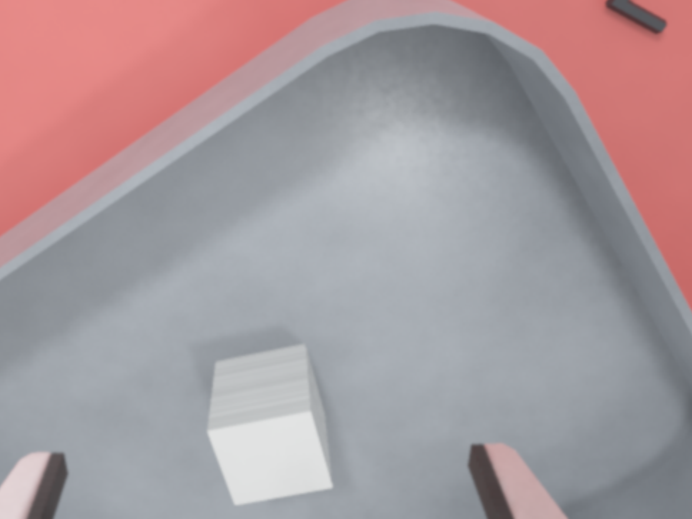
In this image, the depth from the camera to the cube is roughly 234 millimetres.
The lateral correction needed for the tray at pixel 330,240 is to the right.
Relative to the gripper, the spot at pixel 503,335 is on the right.
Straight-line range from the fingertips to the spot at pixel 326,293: 170 millimetres.
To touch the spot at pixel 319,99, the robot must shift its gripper 20 millimetres right, 6 millimetres up and 152 millimetres forward.
